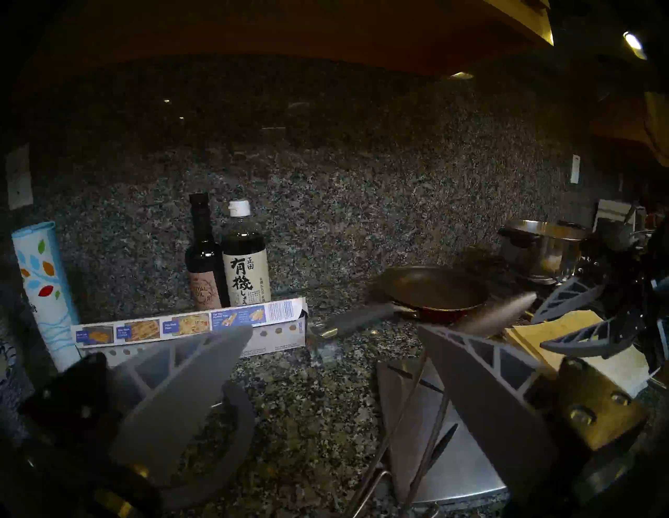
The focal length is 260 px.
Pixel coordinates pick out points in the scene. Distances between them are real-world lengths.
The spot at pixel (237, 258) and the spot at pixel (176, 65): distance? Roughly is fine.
I'd say 0.34 meters.
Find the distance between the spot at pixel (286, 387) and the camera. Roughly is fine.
Somewhere near 0.30 meters.
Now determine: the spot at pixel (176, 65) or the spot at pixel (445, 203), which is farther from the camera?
That would be the spot at pixel (445, 203).
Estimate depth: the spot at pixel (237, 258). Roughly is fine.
Looks like 0.37 meters.
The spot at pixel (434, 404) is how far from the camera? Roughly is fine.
Approximately 0.25 meters.
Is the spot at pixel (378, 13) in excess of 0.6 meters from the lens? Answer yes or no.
no
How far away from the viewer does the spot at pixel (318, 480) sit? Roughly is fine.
The spot at pixel (318, 480) sits about 0.19 meters away.
